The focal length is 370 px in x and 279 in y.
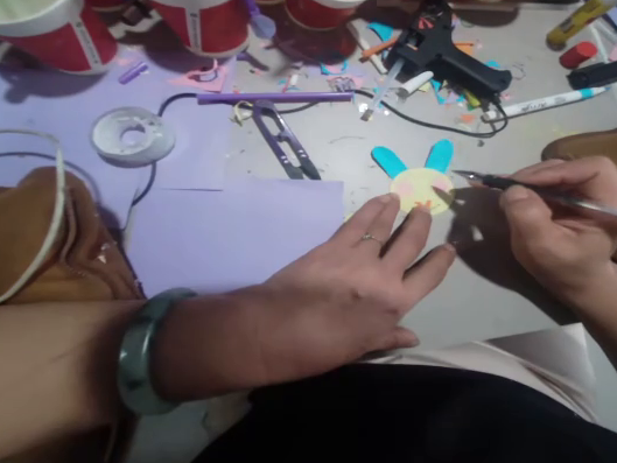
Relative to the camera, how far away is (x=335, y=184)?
0.278 m

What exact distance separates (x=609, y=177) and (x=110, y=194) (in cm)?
31.4

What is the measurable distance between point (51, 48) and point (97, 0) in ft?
0.199

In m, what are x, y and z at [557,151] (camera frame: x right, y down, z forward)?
(0.204, -0.085, 0.275)

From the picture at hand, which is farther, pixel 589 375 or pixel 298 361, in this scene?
pixel 589 375

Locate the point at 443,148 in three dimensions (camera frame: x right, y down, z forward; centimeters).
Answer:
(10.7, -8.5, 27.3)

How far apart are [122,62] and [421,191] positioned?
27.0 cm

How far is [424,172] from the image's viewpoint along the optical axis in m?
0.279

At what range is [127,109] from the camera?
0.864 ft

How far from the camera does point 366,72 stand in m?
0.277

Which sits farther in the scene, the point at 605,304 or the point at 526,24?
the point at 526,24

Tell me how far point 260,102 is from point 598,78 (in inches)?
11.27

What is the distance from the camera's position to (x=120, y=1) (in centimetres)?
26.0

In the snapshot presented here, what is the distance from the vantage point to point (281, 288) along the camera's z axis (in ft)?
0.686

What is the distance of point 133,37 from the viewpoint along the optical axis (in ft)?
0.921

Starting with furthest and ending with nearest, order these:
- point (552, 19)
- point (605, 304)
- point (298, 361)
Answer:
point (552, 19) > point (605, 304) > point (298, 361)

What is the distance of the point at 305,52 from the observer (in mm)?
277

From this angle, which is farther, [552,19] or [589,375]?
[589,375]

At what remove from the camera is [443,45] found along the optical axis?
252 mm

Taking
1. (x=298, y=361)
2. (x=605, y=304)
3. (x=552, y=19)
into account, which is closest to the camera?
(x=298, y=361)

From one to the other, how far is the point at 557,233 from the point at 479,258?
86 millimetres

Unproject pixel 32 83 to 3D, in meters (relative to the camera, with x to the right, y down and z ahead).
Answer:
(-0.203, -0.146, 0.272)

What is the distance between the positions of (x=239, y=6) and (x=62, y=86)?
157 mm
